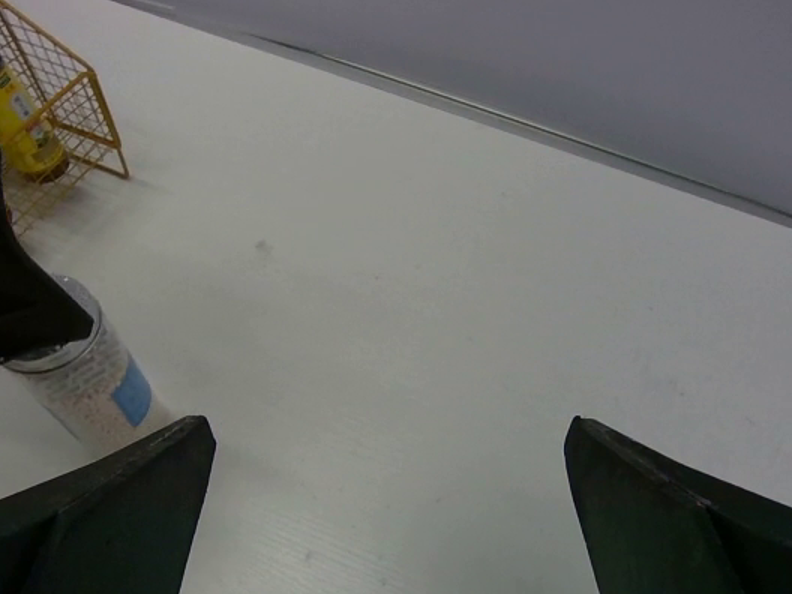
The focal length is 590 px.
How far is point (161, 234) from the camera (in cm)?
53.2
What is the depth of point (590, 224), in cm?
56.8
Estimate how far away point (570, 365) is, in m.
0.485
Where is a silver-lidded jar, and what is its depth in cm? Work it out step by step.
Location: (87, 381)
Endpoints: (48, 410), (121, 341)
Span in the image = √((121 - 48)² + (410 - 341)²) = 100 px
Physical span ≈ 5.5 cm
Depth = focal length × physical span / span in the image = 590 × 5.5 / 100 = 32.5 cm
